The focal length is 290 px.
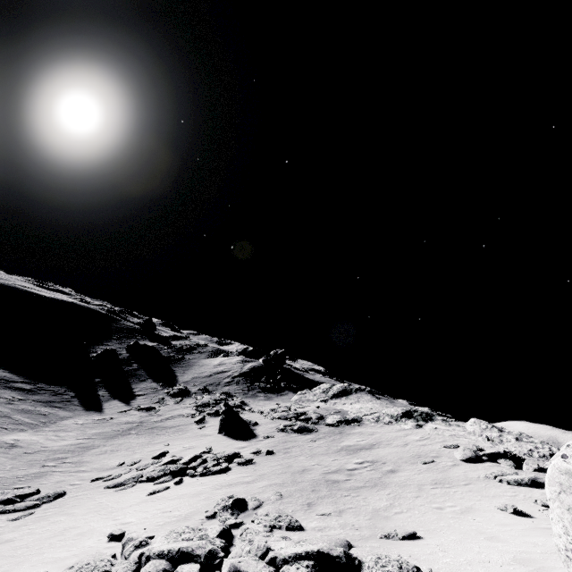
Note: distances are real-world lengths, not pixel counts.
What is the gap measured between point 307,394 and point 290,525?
2765 cm

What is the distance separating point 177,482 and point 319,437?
1034cm

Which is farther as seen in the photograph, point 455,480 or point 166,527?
point 455,480

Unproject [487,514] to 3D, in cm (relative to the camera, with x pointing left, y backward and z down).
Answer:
(-664, -943, 753)

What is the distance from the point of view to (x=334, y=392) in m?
35.0

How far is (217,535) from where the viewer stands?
7828 millimetres

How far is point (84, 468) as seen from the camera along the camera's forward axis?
17797 millimetres

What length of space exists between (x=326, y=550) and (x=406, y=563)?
5.43ft

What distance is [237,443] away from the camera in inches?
808

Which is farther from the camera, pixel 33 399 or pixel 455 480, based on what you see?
pixel 33 399

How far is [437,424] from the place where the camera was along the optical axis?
22.3 metres

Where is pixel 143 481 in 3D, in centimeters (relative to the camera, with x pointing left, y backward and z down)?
(752, -1509, 1031)

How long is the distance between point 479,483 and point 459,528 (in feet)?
15.1

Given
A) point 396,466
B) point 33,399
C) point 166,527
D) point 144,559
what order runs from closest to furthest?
point 144,559, point 166,527, point 396,466, point 33,399

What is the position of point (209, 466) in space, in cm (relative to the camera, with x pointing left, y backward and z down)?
(425, -1589, 1001)

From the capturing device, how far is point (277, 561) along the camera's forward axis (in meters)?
5.98

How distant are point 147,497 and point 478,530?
1271 cm

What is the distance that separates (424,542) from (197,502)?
27.1 ft

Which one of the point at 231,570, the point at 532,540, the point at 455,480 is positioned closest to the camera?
the point at 231,570

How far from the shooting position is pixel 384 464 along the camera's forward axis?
15.0 metres

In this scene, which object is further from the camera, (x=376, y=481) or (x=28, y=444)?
(x=28, y=444)

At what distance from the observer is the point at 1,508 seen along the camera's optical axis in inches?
495

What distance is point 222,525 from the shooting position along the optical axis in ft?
27.8
